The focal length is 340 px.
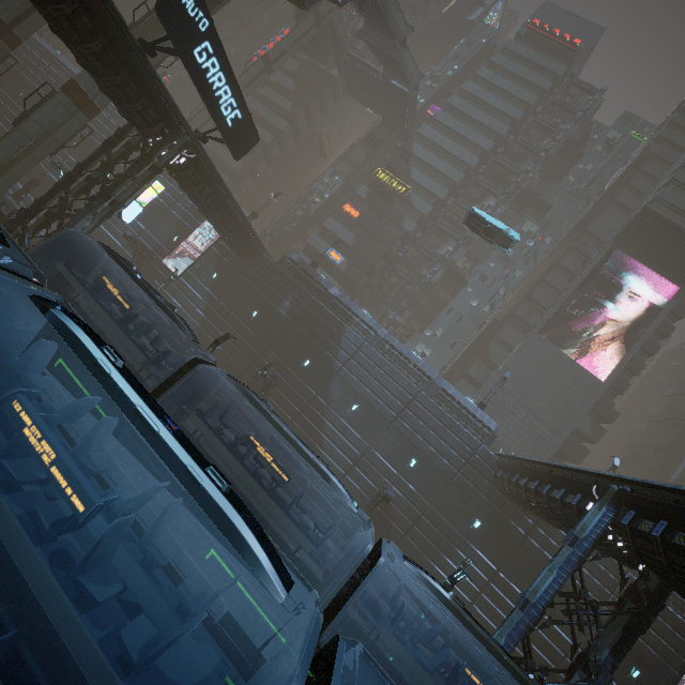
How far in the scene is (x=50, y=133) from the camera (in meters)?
22.9

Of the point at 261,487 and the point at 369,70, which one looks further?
the point at 369,70

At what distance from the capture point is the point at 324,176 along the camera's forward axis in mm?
46594

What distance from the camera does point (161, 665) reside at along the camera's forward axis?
4.57m

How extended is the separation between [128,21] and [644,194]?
89.9 metres

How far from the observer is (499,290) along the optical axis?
39594 mm

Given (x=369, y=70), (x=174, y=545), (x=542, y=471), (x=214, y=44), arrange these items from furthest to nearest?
(x=369, y=70), (x=542, y=471), (x=214, y=44), (x=174, y=545)

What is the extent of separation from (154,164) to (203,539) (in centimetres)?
1990

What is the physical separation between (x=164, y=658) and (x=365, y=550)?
243 inches

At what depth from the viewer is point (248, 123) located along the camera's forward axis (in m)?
19.0

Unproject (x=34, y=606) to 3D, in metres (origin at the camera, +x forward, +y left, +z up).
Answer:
(5.64, 5.06, -4.34)

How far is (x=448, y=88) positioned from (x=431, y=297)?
31.1 meters

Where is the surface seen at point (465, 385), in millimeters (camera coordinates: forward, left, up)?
(40844, -14614, -5169)

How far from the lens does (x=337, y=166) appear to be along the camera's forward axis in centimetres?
4688

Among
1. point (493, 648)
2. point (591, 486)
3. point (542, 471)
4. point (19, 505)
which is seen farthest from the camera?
point (542, 471)

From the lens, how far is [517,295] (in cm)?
5969

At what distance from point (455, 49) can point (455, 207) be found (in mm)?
25020

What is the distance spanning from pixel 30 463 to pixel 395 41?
42.0m

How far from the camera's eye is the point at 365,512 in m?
25.1

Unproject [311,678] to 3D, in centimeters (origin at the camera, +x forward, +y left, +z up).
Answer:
(476, 42, -466)

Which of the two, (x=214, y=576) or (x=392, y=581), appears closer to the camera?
(x=214, y=576)

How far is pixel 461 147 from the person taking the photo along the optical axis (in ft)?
144

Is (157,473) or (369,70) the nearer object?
(157,473)
